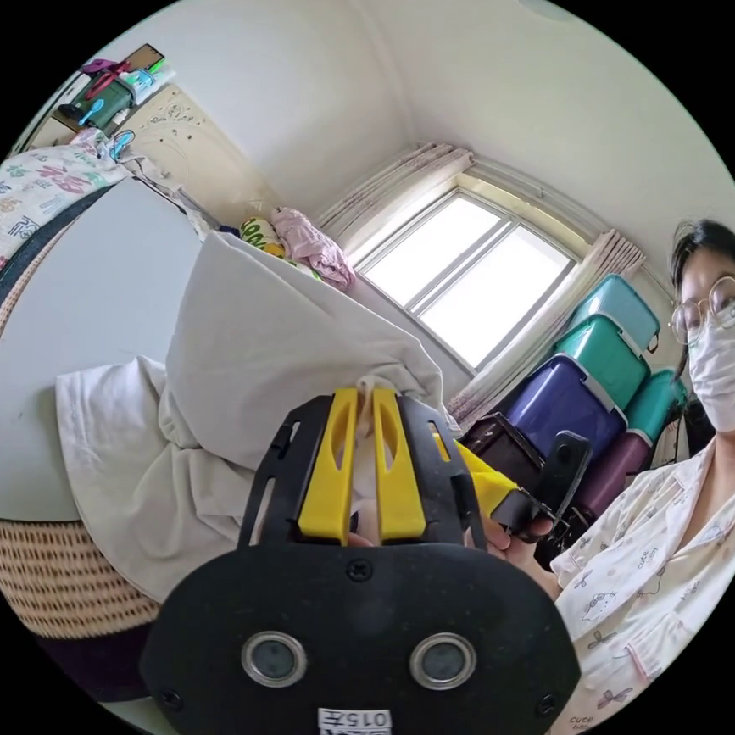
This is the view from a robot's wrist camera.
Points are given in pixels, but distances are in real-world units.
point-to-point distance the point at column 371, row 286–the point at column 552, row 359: 1.65 m.
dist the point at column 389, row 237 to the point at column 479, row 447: 2.46 m.
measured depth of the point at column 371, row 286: 2.16 m.
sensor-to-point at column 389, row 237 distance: 2.52 m.
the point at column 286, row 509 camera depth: 0.06 m.
